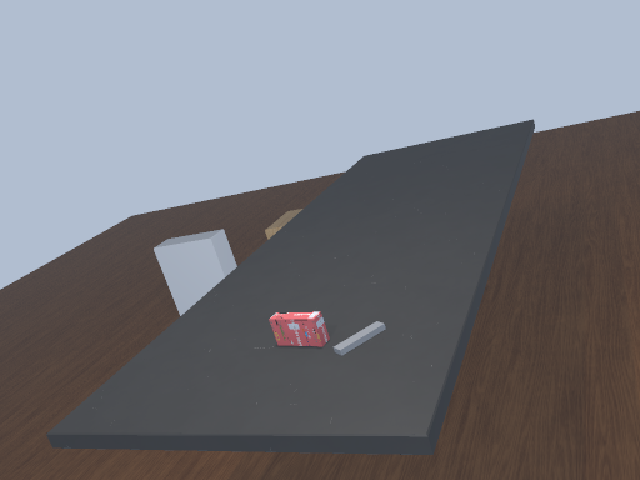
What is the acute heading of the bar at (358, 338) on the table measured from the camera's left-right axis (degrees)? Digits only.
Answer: 33
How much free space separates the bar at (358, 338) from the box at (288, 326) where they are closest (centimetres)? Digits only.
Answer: 3.5
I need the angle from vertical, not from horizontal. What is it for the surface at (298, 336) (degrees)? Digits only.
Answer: 0
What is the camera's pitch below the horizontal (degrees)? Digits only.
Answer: 17
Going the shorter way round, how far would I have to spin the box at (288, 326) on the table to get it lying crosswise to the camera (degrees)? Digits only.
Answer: 32
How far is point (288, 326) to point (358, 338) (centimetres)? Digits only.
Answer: 12.3
